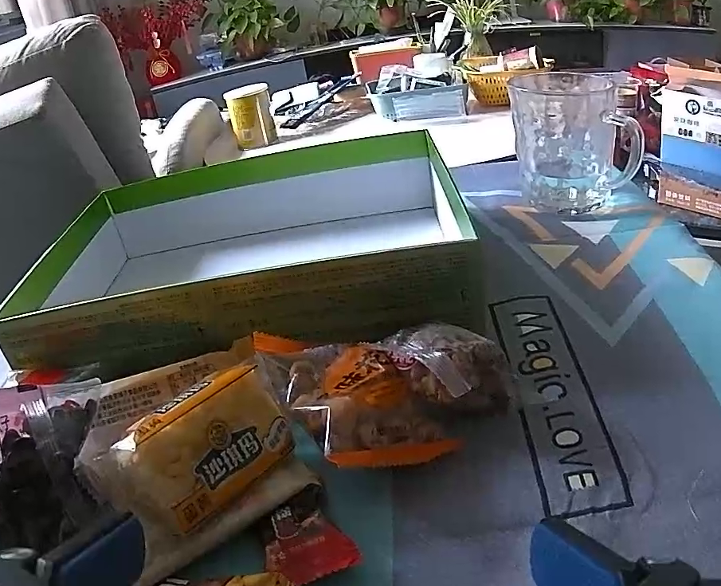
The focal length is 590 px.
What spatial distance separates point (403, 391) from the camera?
9.80 inches

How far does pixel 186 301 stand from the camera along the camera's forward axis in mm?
287

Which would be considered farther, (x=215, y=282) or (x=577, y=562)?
(x=215, y=282)

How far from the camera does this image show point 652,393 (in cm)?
26.4

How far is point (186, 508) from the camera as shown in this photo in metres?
0.20

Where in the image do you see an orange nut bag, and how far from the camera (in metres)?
(397,391), 0.248 metres

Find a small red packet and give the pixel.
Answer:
(309,546)

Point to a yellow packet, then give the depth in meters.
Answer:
(205, 462), 0.215 meters

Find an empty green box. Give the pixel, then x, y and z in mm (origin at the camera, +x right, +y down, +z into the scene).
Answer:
(253,295), at (-52, 1, 285)

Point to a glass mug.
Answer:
[572,135]

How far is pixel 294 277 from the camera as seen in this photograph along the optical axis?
28.1 cm

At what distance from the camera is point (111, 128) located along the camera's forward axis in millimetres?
756

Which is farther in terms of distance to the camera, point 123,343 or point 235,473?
point 123,343

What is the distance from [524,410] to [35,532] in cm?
22.1

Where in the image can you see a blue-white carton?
[703,155]

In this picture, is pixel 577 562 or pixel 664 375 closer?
pixel 577 562

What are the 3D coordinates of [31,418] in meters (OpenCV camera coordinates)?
(-0.131, 0.047, 0.206)

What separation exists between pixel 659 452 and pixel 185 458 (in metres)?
0.20

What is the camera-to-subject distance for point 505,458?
0.24m

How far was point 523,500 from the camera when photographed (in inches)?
8.82

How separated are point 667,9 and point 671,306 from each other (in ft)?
9.01

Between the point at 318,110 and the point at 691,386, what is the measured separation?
40.86 inches

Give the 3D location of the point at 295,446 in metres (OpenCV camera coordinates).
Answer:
(-0.028, 0.066, 0.248)
